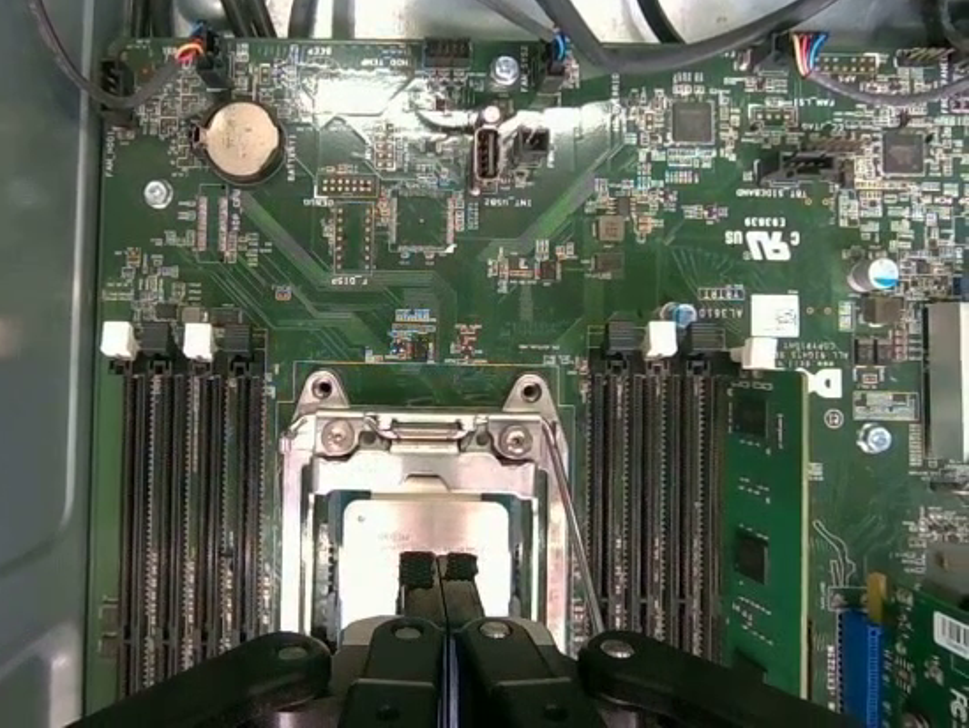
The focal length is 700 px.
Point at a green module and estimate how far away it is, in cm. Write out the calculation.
Location: (763, 532)
Edges: (762, 380), (762, 667)
Size in the image = 667 - 380 = 287 px
Real size ≈ 6.7 cm
Distance = focal length × real size / size in the image = 700 × 6.7 / 287 = 16.3 cm
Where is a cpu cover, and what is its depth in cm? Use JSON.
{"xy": [420, 442], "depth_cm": 18.2}
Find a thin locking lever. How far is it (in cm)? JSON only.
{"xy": [574, 543], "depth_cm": 18.4}
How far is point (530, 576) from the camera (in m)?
0.181
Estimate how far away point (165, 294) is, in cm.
19.0
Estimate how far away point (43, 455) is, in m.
0.170
